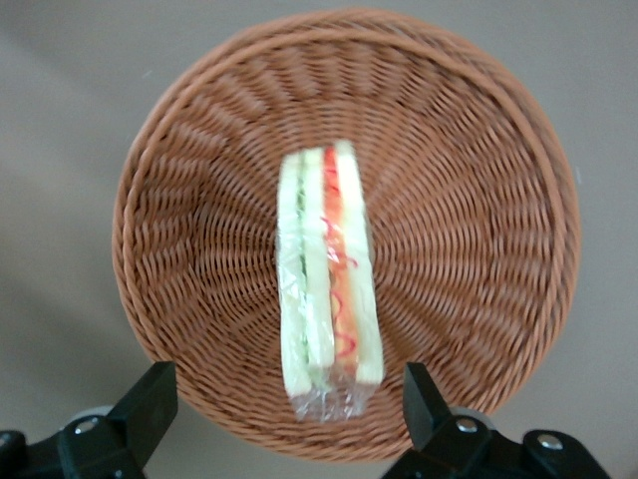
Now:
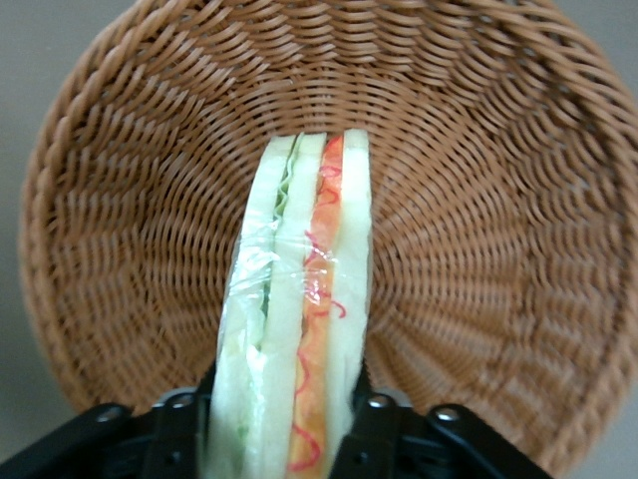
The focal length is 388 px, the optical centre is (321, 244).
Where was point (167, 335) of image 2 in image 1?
[237, 336]
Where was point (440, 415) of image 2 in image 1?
on the gripper
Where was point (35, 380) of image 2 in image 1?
hidden
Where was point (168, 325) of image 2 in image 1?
[235, 329]
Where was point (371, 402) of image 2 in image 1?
on the gripper
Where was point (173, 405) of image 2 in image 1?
on the gripper
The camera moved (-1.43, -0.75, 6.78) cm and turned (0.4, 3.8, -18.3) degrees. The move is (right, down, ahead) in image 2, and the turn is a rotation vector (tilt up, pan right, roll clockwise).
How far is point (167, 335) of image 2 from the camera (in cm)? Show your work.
Same point in image 1: (237, 336)
Lens distortion: small
With the camera's turn undone = (237, 336) rotated by (-0.4, -3.8, 18.3) degrees = (184, 305)
Shift in y = 305 - 335 = -30 px
Pixels from centre = 305 - 244 = 61 px
Depth = (focal length * move down - pixels from centre * move ahead) / shift = (388 * (-0.75) - 61 * 6.78) / (-30) = (-291 - 413.58) / (-30) = -704.58 / (-30) = 23.5 cm
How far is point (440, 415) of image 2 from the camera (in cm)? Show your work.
Same point in image 1: it moves with the camera, so can't triangulate
Depth by eye: about 10.7 cm
